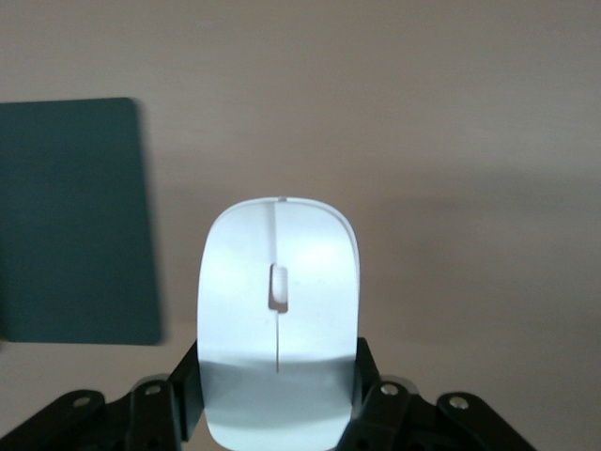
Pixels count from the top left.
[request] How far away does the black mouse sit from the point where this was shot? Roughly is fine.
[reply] This image doesn't seem to have a black mouse in it.
[request] Check whether the distance from the camera to the spot at (22,274) is below 5 in. Return a boolean.
[reply] False
[request] What is the depth value of the spot at (335,388)? Roughly is fine.
[reply] It's about 5 in away.
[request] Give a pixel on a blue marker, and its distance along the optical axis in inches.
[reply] I can't tell, because I don't see any blue marker.
